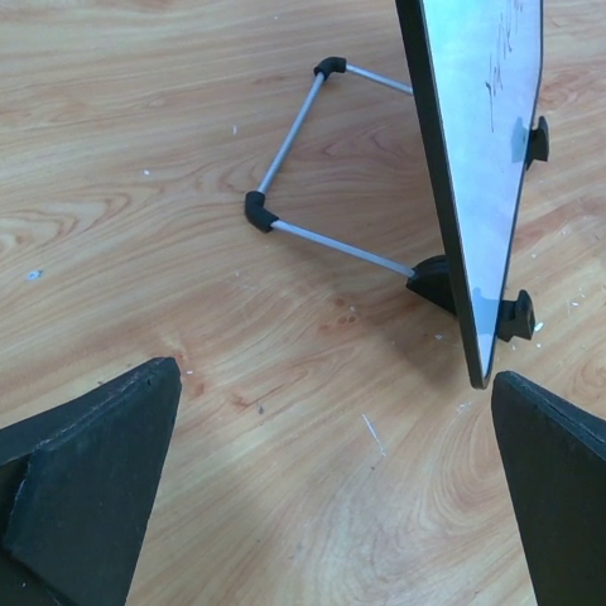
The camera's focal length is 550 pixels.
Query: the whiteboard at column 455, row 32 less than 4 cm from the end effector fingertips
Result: no
